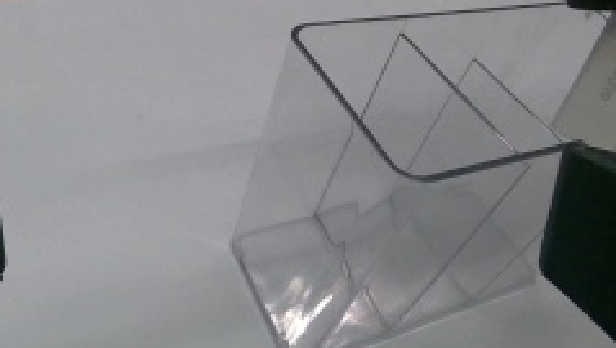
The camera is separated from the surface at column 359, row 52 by 7in.
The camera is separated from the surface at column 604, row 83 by 7in.
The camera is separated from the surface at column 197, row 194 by 9in.
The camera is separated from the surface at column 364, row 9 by 15in.
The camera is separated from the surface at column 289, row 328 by 8in.
